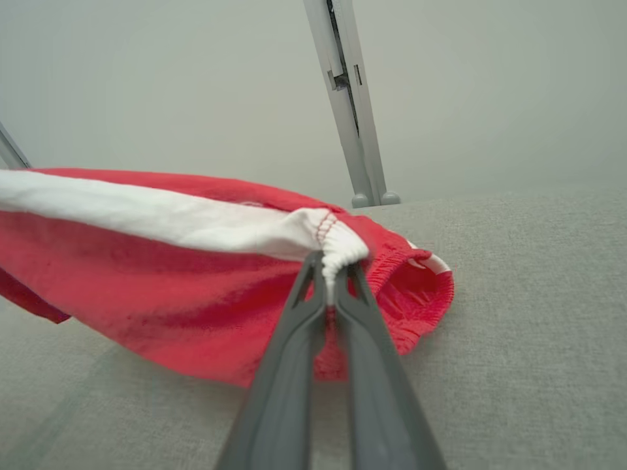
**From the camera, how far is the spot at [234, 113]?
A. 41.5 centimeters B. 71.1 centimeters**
B

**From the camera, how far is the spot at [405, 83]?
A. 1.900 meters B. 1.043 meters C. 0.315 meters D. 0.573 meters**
D

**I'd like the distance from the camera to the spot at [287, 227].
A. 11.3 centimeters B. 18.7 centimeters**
A

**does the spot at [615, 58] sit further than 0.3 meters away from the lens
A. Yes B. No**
A

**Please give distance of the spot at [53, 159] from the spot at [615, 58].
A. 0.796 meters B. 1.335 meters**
B

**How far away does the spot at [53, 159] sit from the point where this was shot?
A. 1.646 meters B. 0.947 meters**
B

